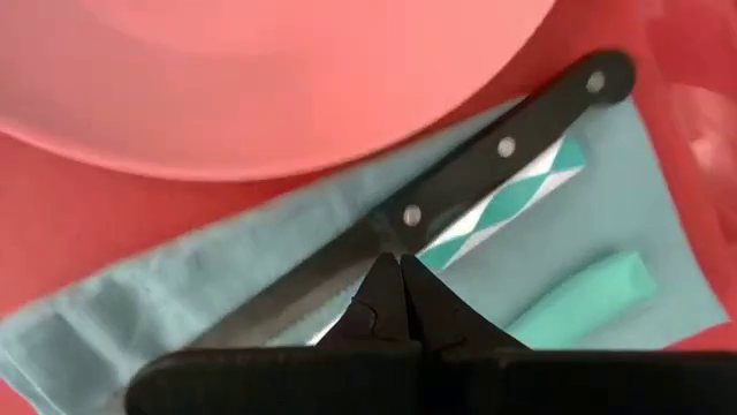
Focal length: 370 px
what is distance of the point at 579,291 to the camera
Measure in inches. roughly 5.8 in
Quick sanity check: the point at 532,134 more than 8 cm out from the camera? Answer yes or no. yes
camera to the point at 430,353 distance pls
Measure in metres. roughly 0.066 m
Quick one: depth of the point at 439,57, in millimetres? roughly 126 mm
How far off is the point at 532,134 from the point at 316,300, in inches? roughly 3.7 in
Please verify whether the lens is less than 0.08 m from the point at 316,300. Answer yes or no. no
